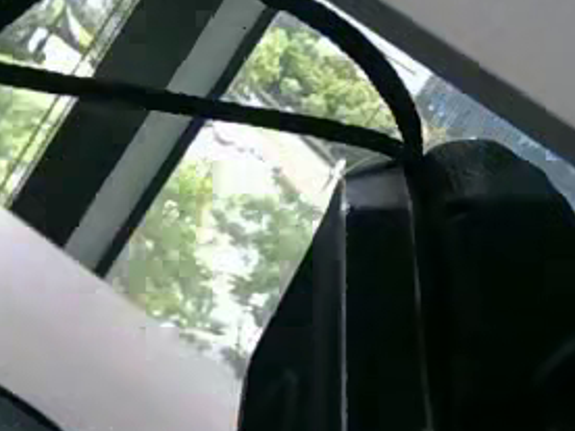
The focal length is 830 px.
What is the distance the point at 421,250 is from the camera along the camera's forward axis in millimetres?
75

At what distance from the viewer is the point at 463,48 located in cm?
61.1

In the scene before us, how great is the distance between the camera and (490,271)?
2.70 inches

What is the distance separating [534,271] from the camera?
0.224 ft

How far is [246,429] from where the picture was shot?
0.222 ft

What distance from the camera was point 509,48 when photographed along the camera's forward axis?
1.973 ft

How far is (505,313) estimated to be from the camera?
6.7 centimetres

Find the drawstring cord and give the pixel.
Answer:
(98, 23)

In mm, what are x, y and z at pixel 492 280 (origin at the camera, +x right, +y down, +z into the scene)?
(17, 5, 68)

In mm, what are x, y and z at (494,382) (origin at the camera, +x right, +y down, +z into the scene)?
(16, 13, 64)

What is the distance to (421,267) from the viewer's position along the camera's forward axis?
0.241ft
